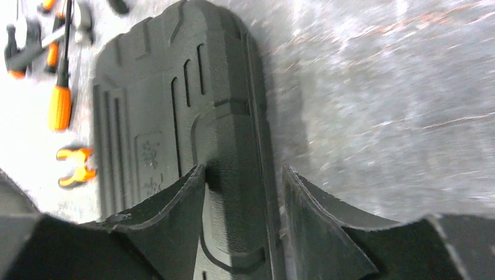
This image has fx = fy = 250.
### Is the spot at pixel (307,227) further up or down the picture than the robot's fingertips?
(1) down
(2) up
1

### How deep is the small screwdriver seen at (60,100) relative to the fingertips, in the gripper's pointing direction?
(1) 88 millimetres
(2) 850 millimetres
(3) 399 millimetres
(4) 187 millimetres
4

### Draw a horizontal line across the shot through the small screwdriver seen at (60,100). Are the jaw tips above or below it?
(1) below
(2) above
1

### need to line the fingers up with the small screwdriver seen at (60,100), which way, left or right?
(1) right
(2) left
2

